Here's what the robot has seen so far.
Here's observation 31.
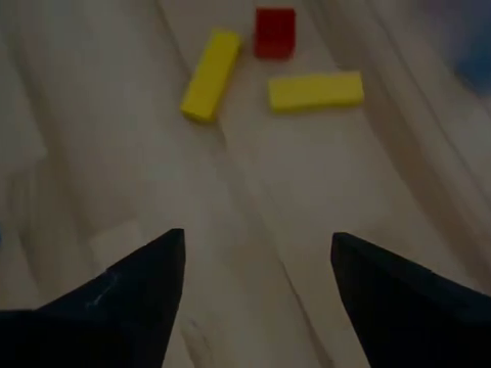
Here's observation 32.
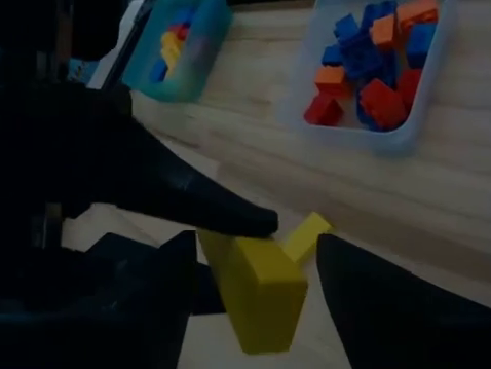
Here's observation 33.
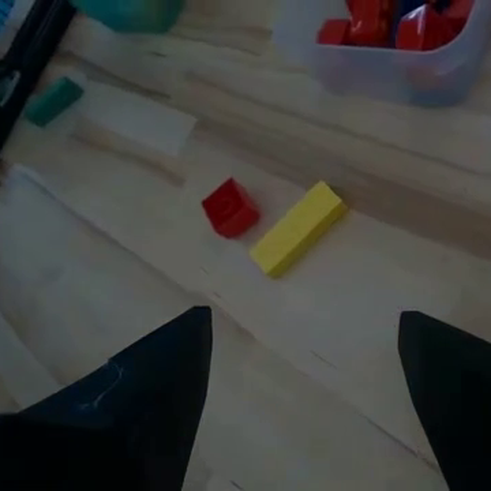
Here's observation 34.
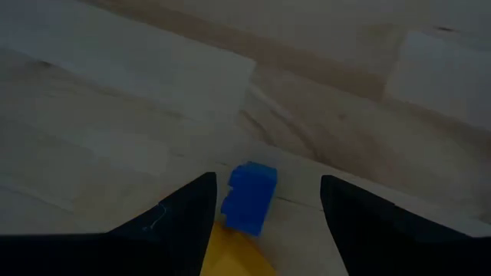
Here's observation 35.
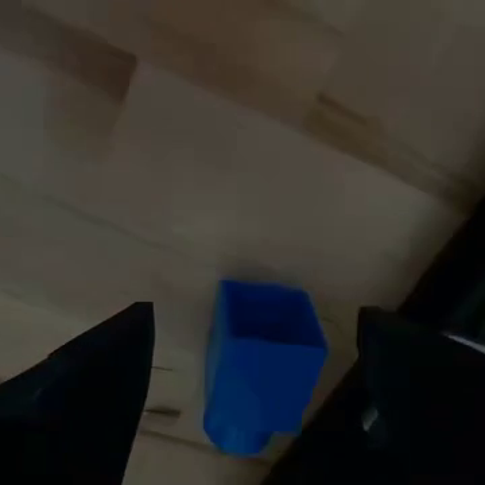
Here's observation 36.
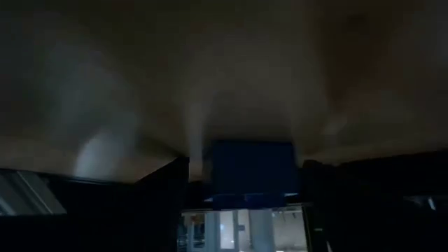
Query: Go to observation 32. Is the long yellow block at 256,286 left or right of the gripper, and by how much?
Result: 0.3 cm left
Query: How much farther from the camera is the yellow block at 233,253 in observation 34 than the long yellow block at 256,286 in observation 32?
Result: 4.7 cm
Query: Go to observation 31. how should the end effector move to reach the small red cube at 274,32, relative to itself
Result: 2.2 cm right / 7.7 cm up / 18.8 cm forward
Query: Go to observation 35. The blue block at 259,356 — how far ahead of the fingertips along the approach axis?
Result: 1.9 cm
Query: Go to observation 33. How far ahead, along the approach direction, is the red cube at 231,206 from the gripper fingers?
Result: 22.4 cm
